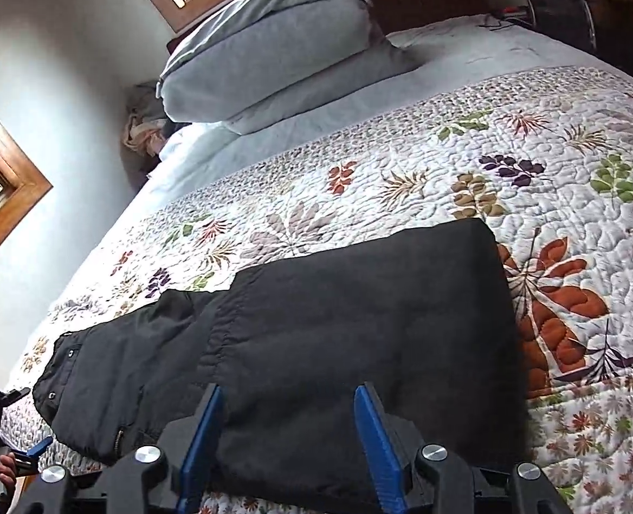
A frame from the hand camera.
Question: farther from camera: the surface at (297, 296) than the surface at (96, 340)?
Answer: no

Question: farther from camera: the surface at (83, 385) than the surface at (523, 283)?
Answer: yes

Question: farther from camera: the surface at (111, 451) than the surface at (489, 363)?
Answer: yes

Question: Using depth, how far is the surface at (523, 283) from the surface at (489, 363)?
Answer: 111 millimetres

